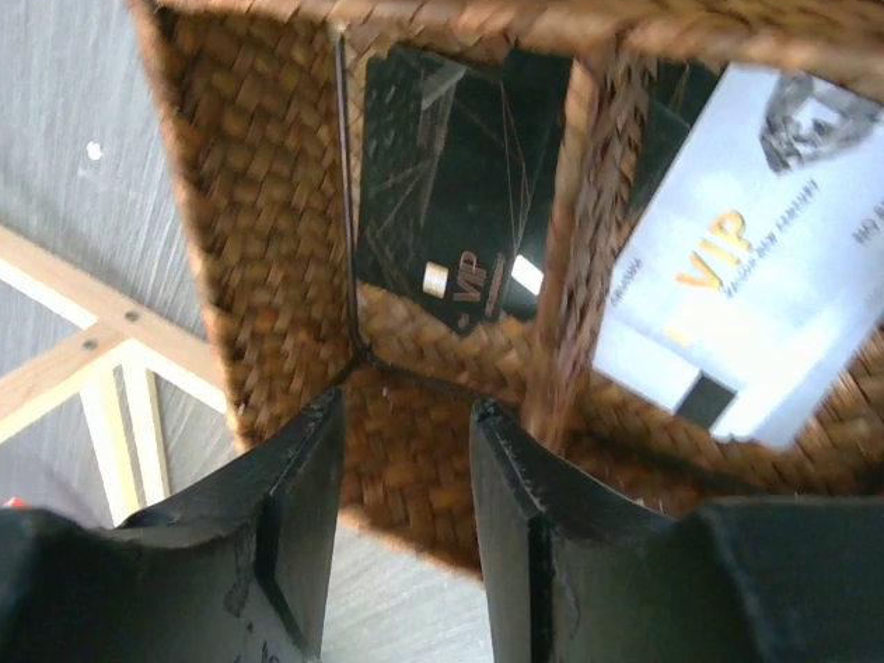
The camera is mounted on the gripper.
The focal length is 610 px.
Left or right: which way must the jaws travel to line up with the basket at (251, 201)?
left
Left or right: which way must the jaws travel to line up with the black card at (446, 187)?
right
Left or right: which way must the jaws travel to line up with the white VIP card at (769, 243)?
right
